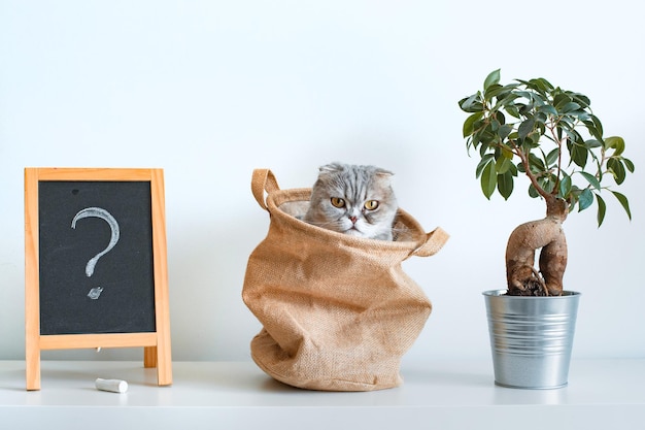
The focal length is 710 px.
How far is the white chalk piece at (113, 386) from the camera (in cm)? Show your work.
Edges: (94, 383), (128, 387)
Real size ≈ 6.0 cm
Size in the image = √((128 − 94)² + (387 − 383)²) = 34 px
Distance from the camera = focal length × real size / size in the image = 710 × 6.0 / 34 = 125.3 cm
